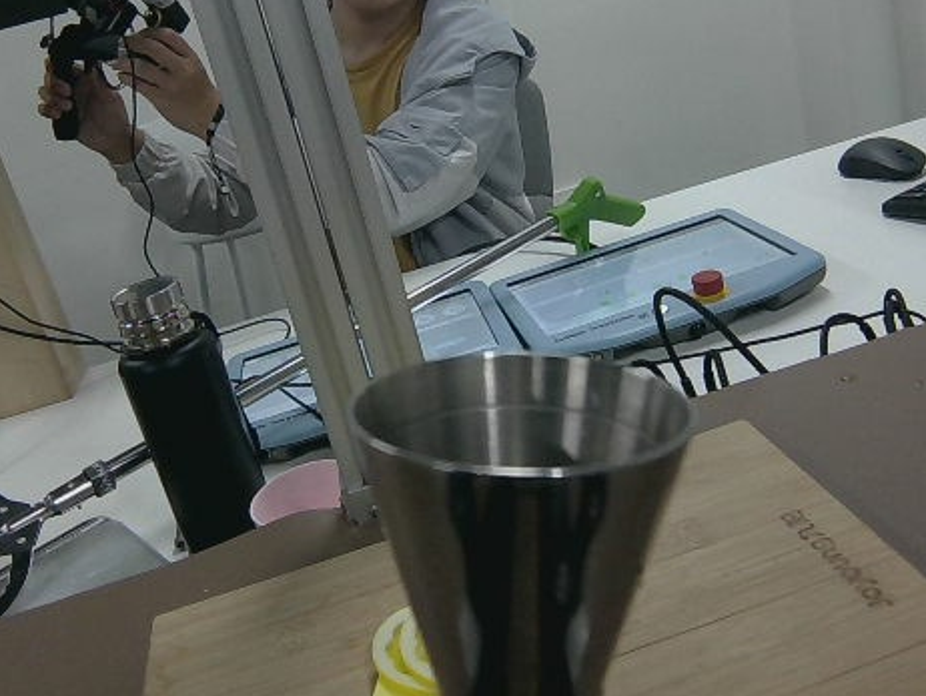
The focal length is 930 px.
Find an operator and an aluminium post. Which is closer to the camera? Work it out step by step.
Operator: pixel (385, 71), depth ≈ 130.7 cm
Aluminium post: pixel (285, 109), depth ≈ 45.8 cm
Compare the depths: 45.8 < 130.7
Answer: aluminium post
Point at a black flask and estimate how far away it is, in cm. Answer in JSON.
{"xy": [183, 410], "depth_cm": 65.1}
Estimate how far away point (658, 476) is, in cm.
11.4
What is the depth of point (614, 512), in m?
0.111
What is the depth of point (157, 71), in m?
1.095
